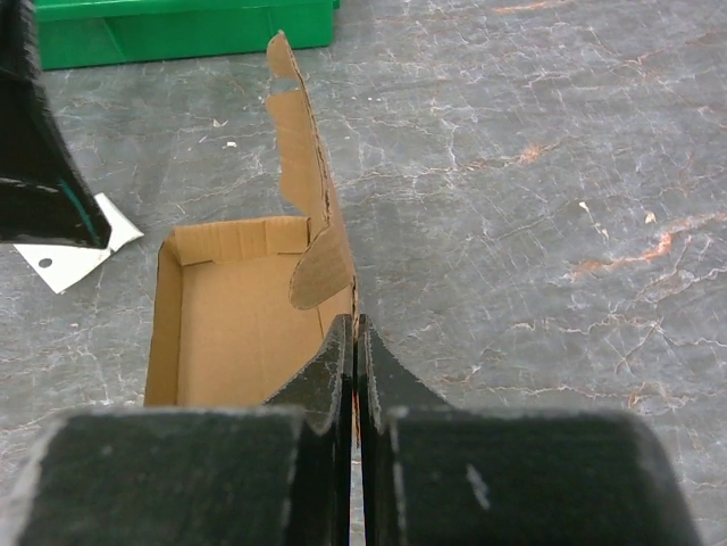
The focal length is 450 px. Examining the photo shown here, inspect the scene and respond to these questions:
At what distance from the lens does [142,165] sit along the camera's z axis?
33.1cm

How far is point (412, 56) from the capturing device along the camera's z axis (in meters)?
0.38

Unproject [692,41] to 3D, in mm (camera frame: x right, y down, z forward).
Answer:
(299, -209, 397)

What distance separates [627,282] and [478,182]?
0.12m

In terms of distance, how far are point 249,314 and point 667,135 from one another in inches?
13.75

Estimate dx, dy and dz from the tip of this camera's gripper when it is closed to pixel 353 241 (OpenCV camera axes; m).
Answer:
(-0.003, -0.040, 0.157)

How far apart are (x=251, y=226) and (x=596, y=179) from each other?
25.5 centimetres

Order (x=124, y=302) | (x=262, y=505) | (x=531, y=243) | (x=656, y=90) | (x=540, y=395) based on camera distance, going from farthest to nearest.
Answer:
(x=656, y=90) > (x=531, y=243) > (x=124, y=302) > (x=540, y=395) > (x=262, y=505)

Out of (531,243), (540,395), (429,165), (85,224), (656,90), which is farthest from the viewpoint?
(656,90)

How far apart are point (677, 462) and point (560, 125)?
0.815 feet

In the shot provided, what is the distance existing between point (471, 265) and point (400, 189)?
0.08 meters

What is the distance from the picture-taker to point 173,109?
354mm

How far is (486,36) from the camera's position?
1.297ft

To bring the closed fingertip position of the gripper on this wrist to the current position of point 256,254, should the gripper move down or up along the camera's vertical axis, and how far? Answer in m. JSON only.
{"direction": "up", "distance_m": 0.030}

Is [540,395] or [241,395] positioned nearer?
[241,395]

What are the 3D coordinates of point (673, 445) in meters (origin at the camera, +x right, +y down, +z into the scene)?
(0.179, 0.099, 0.253)

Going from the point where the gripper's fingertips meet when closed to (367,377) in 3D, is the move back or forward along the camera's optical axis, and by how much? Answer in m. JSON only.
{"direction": "back", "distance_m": 0.055}

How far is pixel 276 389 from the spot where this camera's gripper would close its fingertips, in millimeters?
102

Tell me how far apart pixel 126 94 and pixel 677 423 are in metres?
0.46

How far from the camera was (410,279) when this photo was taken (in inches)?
11.59

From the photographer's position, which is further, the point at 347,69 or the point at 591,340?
the point at 347,69

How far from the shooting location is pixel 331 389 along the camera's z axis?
0.09m

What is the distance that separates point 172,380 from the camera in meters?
0.23

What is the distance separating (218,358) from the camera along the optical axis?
0.24 meters

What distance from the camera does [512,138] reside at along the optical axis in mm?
346

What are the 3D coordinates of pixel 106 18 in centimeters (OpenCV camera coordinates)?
(-19.0, -18.9, 32.7)

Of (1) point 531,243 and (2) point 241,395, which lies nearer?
(2) point 241,395
